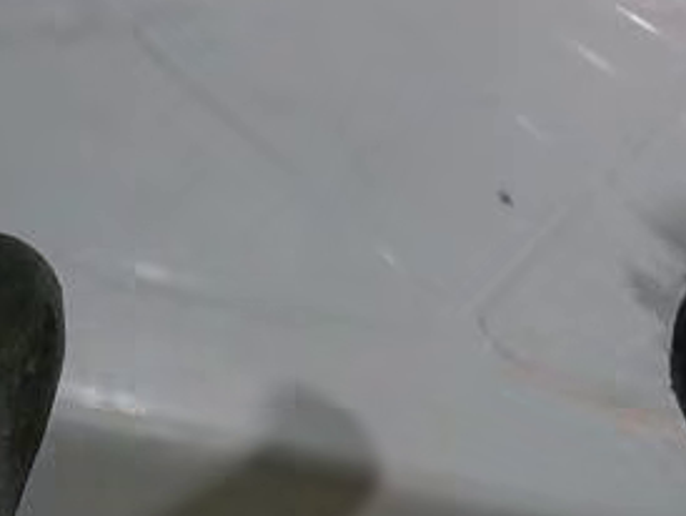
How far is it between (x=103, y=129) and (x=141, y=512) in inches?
3.45

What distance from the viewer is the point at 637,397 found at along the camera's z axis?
0.684 feet

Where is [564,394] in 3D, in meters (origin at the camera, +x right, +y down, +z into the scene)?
(0.043, 0.026, 0.199)

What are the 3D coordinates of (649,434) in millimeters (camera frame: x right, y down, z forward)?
(59, 34, 199)

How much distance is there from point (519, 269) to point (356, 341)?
6.3 cm

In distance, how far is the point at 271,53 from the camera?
276 mm

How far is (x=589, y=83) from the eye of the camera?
37.6cm

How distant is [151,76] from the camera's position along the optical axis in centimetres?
23.4

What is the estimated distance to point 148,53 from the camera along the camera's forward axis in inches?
9.58

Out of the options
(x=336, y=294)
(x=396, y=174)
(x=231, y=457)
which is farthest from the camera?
(x=396, y=174)

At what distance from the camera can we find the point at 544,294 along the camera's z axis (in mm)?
227

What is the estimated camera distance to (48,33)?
22.9 centimetres

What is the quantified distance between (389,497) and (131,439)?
0.135 ft

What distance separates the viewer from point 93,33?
0.240 metres

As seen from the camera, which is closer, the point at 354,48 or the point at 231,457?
the point at 231,457

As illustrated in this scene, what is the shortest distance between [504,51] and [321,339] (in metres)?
0.219

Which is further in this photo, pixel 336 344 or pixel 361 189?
pixel 361 189

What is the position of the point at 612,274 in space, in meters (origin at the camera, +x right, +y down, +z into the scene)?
(0.065, 0.004, 0.250)

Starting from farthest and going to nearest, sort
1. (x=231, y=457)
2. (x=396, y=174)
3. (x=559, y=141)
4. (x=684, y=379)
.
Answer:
(x=559, y=141) > (x=396, y=174) > (x=231, y=457) > (x=684, y=379)

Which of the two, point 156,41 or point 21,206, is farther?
point 156,41

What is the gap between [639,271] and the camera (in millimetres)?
257

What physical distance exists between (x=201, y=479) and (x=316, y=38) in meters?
0.181

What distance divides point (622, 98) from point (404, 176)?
0.533 feet
